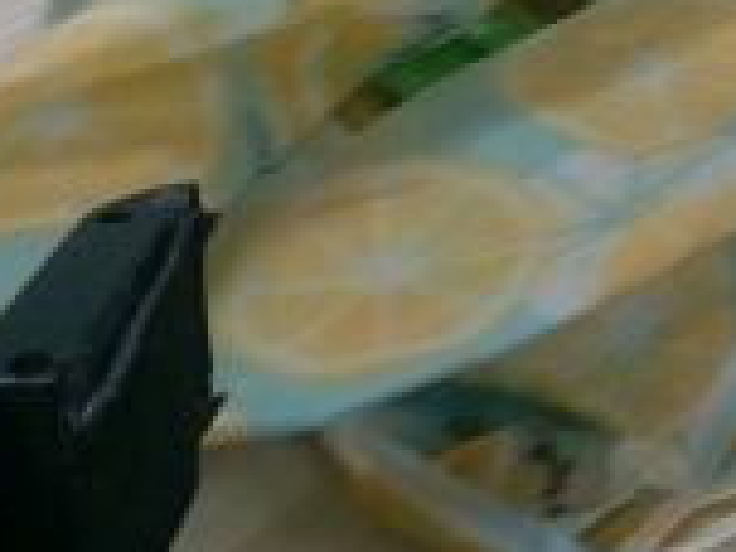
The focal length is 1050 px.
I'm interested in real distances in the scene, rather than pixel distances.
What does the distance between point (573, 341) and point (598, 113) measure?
0.125 feet

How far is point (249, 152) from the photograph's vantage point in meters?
0.16

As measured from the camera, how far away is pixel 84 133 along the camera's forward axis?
14.2 cm

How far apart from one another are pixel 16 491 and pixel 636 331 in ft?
0.41

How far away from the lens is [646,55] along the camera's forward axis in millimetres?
167

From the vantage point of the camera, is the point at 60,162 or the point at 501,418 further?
the point at 501,418

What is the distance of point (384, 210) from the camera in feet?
0.52

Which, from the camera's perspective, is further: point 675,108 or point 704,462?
point 704,462

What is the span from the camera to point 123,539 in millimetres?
80

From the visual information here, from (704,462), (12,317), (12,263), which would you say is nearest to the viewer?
(12,317)

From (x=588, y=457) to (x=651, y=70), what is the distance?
68mm

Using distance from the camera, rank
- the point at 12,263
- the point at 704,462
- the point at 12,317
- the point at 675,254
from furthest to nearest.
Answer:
the point at 704,462, the point at 675,254, the point at 12,263, the point at 12,317

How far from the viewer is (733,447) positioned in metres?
0.19

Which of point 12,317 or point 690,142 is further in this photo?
point 690,142

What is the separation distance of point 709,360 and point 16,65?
122 mm

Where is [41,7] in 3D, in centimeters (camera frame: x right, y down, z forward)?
(-8.2, -6.8, 26.2)

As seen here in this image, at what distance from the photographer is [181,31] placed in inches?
5.53

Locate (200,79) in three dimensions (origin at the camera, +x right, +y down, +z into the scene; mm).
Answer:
(-23, -28, 147)

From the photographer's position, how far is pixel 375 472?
170mm

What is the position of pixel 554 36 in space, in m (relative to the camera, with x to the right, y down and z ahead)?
(0.032, -0.041, 0.175)

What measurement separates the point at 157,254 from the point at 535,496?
0.12 metres

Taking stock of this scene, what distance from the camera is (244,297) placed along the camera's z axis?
0.15 meters

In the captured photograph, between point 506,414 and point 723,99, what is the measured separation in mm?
67
